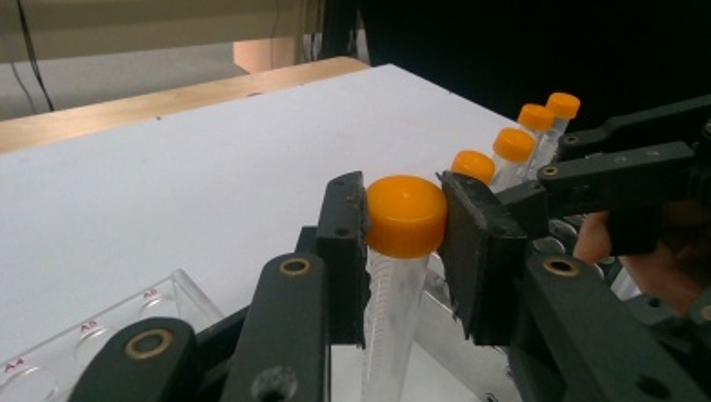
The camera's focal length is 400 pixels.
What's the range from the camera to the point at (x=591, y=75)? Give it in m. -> Around 0.958 metres.
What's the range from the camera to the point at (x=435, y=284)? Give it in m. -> Around 0.232 metres.
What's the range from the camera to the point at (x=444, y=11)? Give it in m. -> Around 1.225 metres.
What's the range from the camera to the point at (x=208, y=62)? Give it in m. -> Around 2.265 metres.
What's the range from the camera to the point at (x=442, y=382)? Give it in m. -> Around 0.236 metres.
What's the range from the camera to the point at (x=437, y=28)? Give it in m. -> Around 1.271 metres.
